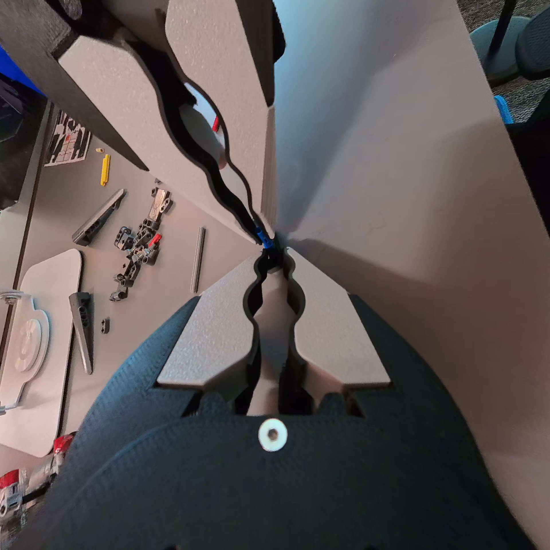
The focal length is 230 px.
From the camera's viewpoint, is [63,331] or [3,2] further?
[63,331]

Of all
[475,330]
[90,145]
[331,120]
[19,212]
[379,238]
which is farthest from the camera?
[19,212]

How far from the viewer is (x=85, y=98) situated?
86mm

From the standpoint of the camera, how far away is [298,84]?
177mm

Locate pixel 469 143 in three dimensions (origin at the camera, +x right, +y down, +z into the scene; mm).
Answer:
(99, -67, 117)

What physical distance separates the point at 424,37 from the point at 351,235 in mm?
127

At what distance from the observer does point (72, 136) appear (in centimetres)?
37.4

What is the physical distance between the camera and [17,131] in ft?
1.447

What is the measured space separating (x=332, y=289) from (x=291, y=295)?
18 mm

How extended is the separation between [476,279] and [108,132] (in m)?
0.171

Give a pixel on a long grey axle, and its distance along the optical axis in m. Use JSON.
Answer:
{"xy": [198, 259], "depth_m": 0.187}

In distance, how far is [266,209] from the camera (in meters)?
0.120

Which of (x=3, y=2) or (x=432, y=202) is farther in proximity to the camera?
(x=432, y=202)

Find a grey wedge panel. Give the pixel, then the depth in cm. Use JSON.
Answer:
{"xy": [82, 327], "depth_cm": 23.7}

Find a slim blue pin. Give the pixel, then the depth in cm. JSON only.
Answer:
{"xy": [264, 238], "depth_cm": 13.5}

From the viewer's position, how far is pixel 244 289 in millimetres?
98

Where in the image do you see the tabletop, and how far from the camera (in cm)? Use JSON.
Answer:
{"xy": [166, 285], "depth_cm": 20.3}

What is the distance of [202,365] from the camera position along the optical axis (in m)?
0.068

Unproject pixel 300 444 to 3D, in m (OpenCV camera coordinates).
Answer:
(0.005, 0.035, 0.048)

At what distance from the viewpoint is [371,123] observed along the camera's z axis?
0.144 m

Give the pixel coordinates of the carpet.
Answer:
(509,96)

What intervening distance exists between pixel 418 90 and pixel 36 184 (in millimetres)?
582
